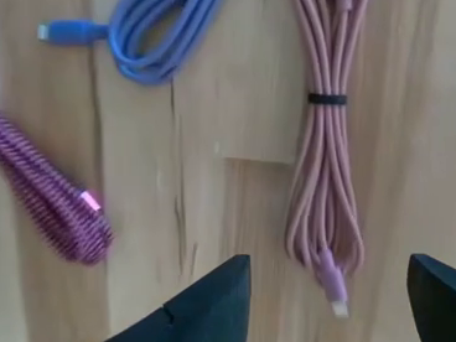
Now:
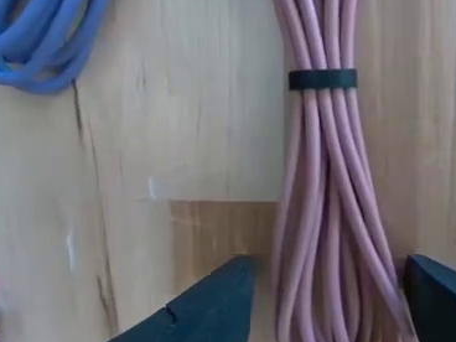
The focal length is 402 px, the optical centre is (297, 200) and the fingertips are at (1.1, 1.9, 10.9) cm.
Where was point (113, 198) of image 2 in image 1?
[190, 153]
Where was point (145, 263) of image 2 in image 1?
[207, 194]
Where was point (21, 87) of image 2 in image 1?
[143, 83]
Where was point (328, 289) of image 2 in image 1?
[317, 216]
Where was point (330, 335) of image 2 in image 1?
[315, 242]
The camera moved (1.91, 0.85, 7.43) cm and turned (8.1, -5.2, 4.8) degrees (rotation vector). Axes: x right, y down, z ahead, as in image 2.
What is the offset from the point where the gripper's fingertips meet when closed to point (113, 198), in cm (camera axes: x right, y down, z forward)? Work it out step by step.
Same point in image 1: (190, 153)
Lens distortion: small
With the camera's turn undone = (190, 153) rotated by (-8.1, 5.2, -4.8) degrees = (228, 218)
Parallax in x = 228 - 113 = 115 px
Pixels from centre = 228 - 297 = -69 px
Depth = (focal length * move right - pixels from centre * move ahead) / parallax = (402 * 1.91 - (-69) * 7.43) / 115 = (767.82 - (-512.67)) / 115 = 1280.49 / 115 = 11.1 cm
Right of the camera = (x - centre x) * depth / focal length = (113 - 297) * 11.1 / 402 = -5.1 cm
Down from the camera = (y - centre y) * depth / focal length = (198 - 200) * 11.1 / 402 = -0.1 cm
Offset = (right, down, depth) - fingertips = (-5.1, -0.1, 11.1) - (1.1, 1.9, 10.9) = (-6.2, -2.0, 0.2) cm
Is that point where the fingertips would close? no
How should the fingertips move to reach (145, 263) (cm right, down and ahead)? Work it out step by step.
Same point in image 1: (207, 194)
Lens distortion: small
With the camera's turn undone = (207, 194) rotated by (-8.1, 5.2, -4.8) degrees = (246, 257)
Parallax in x = 246 - 145 = 101 px
Pixels from centre = 246 - 297 = -51 px
Depth = (focal length * move right - pixels from centre * move ahead) / parallax = (402 * 1.91 - (-51) * 7.43) / 101 = (767.82 - (-378.93)) / 101 = 1146.75 / 101 = 11.4 cm
Right of the camera = (x - centre x) * depth / focal length = (145 - 297) * 11.4 / 402 = -4.3 cm
Down from the camera = (y - centre y) * depth / focal length = (263 - 200) * 11.4 / 402 = 1.8 cm
Offset = (right, down, depth) - fingertips = (-4.3, 1.8, 11.4) - (1.1, 1.9, 10.9) = (-5.4, -0.1, 0.5) cm
Is that point where the fingertips would close? no
